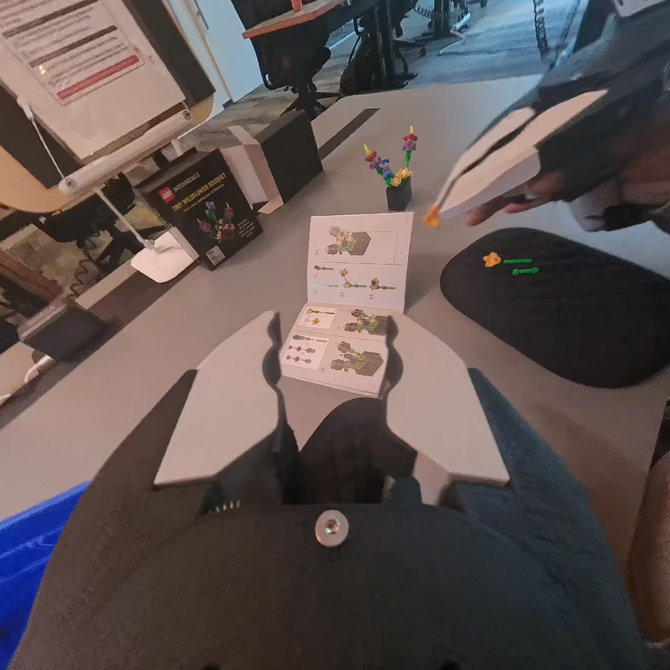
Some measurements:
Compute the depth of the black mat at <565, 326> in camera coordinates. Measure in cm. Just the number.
22.6
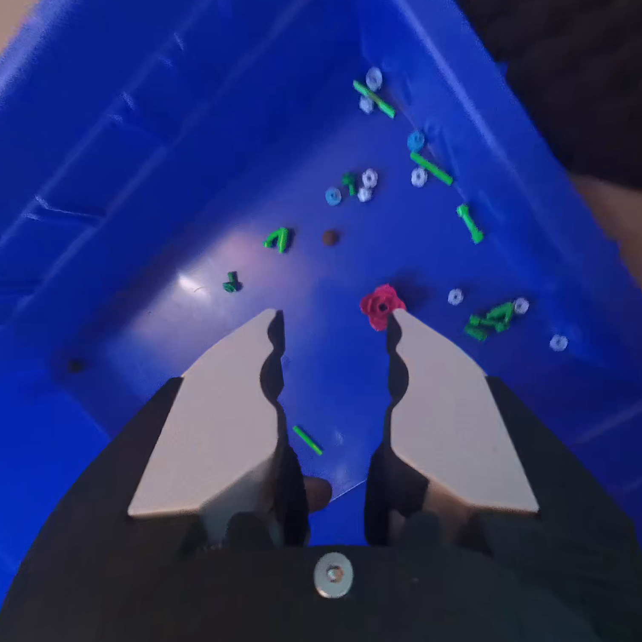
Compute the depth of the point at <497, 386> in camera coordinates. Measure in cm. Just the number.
8.6
